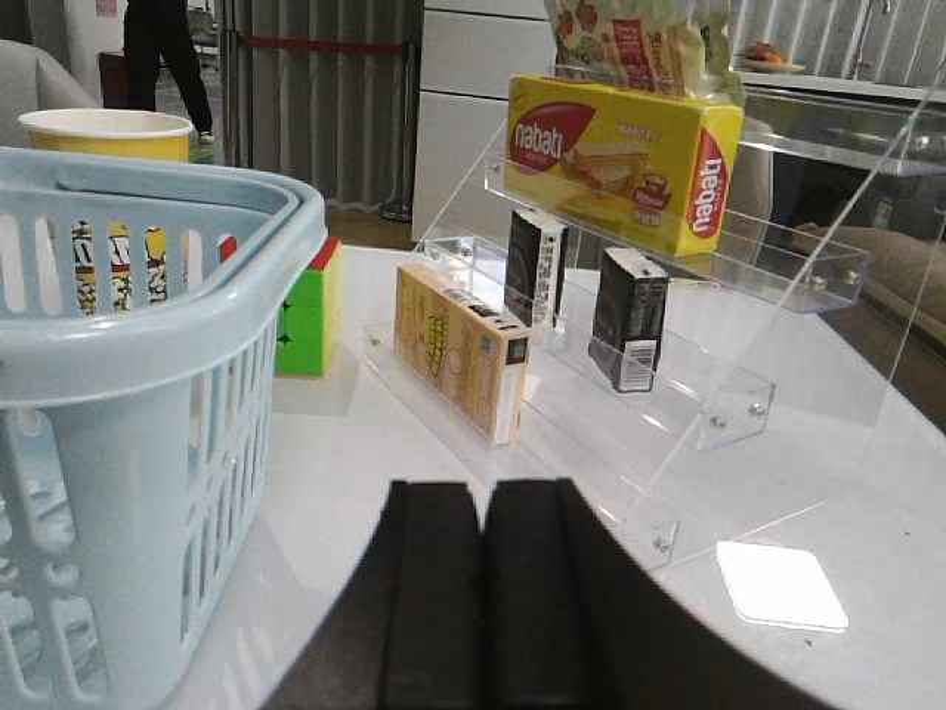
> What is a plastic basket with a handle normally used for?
It is normally used for holding and carrying items, such as shopping.
> What's the overall length of the object at (627,320) in inches? Roughly is fine. Don't use digits.
three inches
> Of the yellow Nabati box at (621,156) and the colour cube at (308,311), which sits deeper in the scene?
the colour cube
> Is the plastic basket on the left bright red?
No, the basket is light blue.
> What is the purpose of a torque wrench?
A torque wrench is used to tighten a bolt or nut to a specified torque.
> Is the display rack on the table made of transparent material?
Yes, it is transparent.
